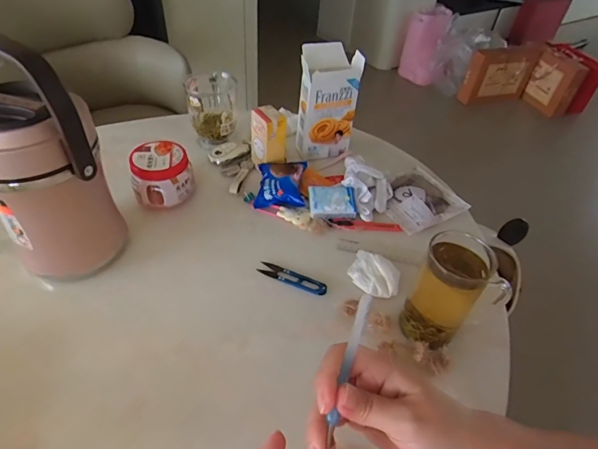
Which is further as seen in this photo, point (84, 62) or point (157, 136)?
point (84, 62)

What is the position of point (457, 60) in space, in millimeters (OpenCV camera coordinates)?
(974, -1003, 2430)

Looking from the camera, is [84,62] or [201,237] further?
[84,62]

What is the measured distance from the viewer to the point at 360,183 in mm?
649

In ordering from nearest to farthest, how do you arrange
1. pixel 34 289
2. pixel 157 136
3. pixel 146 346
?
pixel 146 346 → pixel 34 289 → pixel 157 136

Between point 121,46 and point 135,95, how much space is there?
159 mm

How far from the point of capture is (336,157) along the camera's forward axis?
2.541 ft

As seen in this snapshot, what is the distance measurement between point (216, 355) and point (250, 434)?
0.10 m

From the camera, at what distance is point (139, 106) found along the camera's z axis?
137.1 cm

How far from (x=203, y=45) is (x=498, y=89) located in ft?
5.65

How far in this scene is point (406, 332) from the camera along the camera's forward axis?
0.49 metres

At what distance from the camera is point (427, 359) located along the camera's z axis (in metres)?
0.46

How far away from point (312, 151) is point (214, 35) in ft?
4.39

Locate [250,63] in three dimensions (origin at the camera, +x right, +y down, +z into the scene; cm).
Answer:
(-23.9, -79.3, 195.7)

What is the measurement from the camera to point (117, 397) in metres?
0.42

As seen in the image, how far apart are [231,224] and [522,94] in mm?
2388

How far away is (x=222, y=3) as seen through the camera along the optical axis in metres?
1.73

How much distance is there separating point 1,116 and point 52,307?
0.23 meters

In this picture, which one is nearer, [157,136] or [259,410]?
[259,410]

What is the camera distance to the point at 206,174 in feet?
2.28

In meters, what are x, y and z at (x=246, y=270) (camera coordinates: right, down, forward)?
(-0.073, 0.063, 0.555)

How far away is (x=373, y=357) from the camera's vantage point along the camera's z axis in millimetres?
281

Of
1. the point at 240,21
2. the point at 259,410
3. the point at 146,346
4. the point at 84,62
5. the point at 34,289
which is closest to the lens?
the point at 259,410
